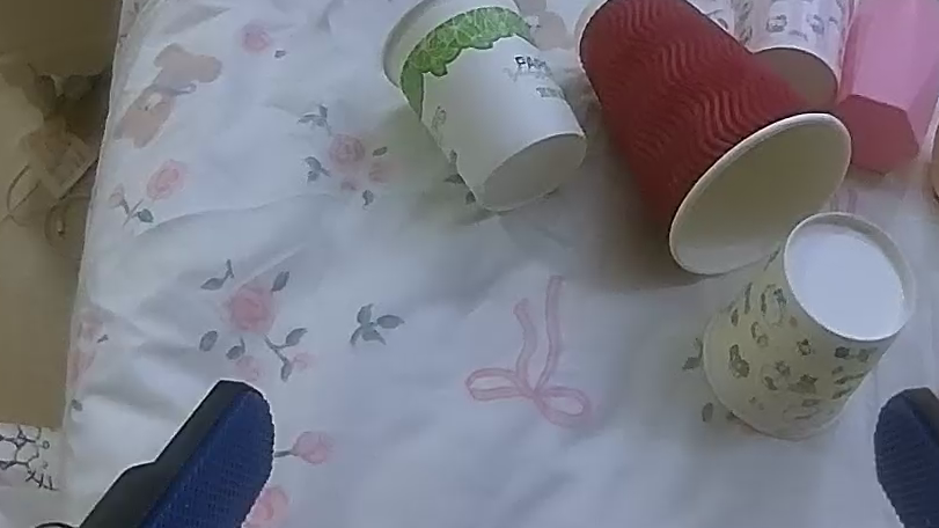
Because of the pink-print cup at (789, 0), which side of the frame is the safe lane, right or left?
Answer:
left
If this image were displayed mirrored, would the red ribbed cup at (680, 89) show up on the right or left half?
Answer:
left
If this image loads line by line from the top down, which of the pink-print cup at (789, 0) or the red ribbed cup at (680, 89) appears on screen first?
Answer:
the pink-print cup
